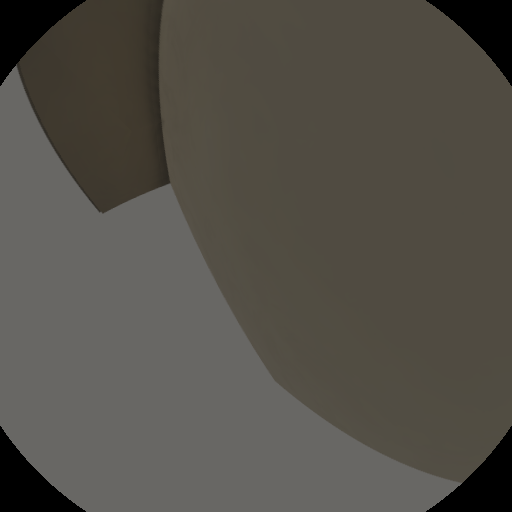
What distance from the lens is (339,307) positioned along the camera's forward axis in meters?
0.399

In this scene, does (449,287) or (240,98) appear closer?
(449,287)

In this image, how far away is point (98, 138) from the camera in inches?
40.87

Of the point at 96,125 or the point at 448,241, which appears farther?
the point at 96,125

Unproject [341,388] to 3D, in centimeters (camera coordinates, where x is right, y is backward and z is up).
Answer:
(33.2, -53.6, -51.5)

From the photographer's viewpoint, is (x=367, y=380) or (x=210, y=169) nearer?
(x=367, y=380)

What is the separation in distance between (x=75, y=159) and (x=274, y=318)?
7.399 ft

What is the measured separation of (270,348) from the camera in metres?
1.223

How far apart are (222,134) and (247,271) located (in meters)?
0.609

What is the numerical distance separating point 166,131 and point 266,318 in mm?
1755

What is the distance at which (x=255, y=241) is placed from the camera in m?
0.658

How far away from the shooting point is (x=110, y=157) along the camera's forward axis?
1327 mm

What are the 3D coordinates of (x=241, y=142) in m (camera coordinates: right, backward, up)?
(-0.040, -0.449, 0.317)

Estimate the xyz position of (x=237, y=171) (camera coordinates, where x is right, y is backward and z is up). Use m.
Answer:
(-0.059, -0.544, 0.268)

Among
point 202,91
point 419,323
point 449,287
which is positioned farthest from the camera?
point 202,91

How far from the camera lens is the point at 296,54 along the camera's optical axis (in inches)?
6.81

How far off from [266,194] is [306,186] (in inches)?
6.00

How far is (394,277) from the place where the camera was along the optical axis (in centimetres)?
24.1

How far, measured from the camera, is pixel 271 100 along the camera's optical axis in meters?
0.284

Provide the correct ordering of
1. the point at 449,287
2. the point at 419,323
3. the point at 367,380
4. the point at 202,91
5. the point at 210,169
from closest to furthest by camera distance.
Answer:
the point at 449,287 < the point at 419,323 < the point at 367,380 < the point at 202,91 < the point at 210,169

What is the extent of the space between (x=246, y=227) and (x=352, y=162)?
0.482m

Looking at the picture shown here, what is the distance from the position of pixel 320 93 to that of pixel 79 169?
7.377 ft

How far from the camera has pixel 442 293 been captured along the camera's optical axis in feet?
0.542
